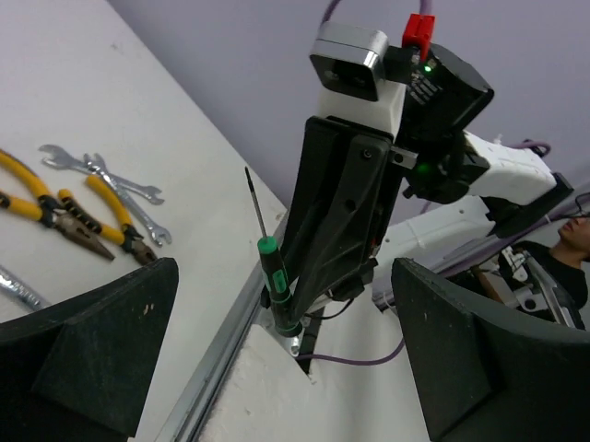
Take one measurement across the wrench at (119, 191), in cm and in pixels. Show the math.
Actual size ~ 14.4 cm
Opposite edges: (86, 154), (163, 239)
Apparent size = sqrt((163 - 86)**2 + (239 - 154)**2) = 115 px
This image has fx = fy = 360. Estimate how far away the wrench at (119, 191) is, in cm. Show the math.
Distance = focal length * actual size / apparent size = 360 * 14.4 / 115 = 45.1 cm
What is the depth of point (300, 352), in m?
0.577
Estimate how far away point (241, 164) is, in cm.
77.3
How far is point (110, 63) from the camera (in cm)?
60.2
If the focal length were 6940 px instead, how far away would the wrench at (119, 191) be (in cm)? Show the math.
Distance = focal length * actual size / apparent size = 6940 * 14.4 / 115 = 869.0 cm
